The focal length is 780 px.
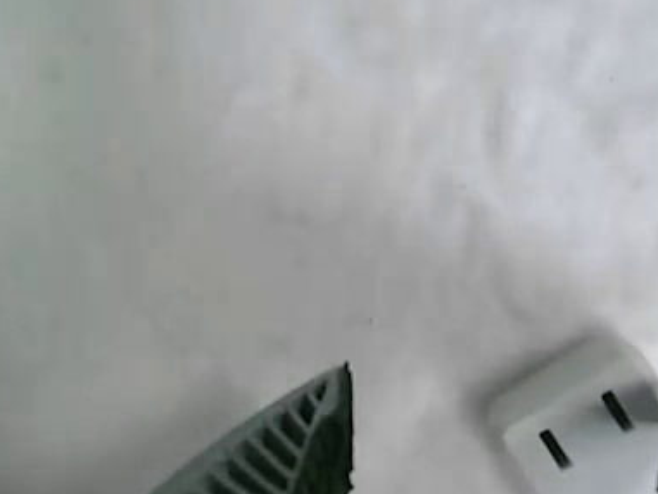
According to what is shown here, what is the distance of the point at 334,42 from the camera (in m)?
0.160

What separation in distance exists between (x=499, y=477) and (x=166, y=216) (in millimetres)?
86

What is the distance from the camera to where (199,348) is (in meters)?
0.163

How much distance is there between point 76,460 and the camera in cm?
16.7

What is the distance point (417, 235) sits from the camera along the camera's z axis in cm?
15.5

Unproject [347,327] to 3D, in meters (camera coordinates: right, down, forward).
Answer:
(0.004, 0.016, 0.157)

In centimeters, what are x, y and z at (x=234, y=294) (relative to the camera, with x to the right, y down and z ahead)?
(-1.9, 1.0, 16.2)

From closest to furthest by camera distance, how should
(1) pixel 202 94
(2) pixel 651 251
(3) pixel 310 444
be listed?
1. (3) pixel 310 444
2. (2) pixel 651 251
3. (1) pixel 202 94

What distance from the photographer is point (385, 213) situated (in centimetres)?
15.6

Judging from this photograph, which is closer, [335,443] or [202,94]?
[335,443]

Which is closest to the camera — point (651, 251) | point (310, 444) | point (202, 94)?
point (310, 444)

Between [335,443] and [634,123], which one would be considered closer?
[335,443]

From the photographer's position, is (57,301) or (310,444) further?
(57,301)

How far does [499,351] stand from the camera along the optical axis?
5.91 inches

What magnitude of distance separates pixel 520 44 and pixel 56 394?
119 millimetres

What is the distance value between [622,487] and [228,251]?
0.293 ft

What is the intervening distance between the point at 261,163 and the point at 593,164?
0.218ft

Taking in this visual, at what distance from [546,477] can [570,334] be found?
0.027 meters

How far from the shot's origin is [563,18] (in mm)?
150

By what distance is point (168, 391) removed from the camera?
0.538 feet

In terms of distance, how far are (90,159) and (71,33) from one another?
0.090ft

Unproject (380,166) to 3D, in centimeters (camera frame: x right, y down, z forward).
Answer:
(1.0, -1.6, 15.7)

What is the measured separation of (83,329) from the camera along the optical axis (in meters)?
0.168
